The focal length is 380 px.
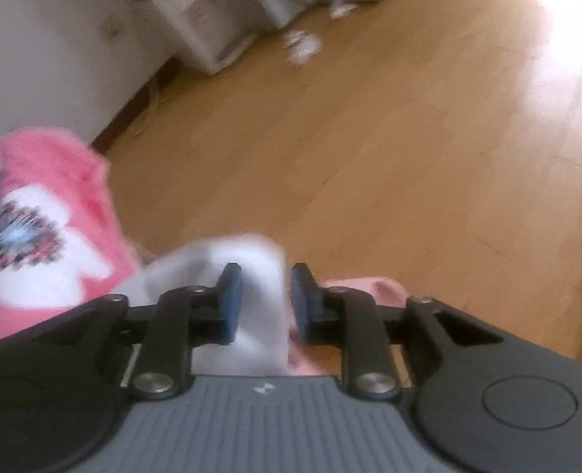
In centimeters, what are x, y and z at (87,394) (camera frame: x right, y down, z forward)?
(-3.4, 2.8, 5.4)

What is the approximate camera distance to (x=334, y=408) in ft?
0.193

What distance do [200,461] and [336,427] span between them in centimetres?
2.2

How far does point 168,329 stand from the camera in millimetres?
77

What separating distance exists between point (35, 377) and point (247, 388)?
0.129ft

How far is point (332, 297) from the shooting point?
0.330ft

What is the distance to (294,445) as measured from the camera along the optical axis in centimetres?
5.1

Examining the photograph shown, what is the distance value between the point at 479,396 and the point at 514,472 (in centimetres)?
1.9

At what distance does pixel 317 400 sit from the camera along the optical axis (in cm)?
6.0

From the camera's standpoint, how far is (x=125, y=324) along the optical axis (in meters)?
0.081

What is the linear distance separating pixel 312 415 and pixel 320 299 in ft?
0.150

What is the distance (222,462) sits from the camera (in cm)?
4.6

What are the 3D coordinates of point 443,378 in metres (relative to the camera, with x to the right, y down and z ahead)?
(0.028, 0.026, 0.062)

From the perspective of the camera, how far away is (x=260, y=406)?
5.9cm

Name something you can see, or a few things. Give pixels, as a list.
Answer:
- white sweatshirt [257, 272]
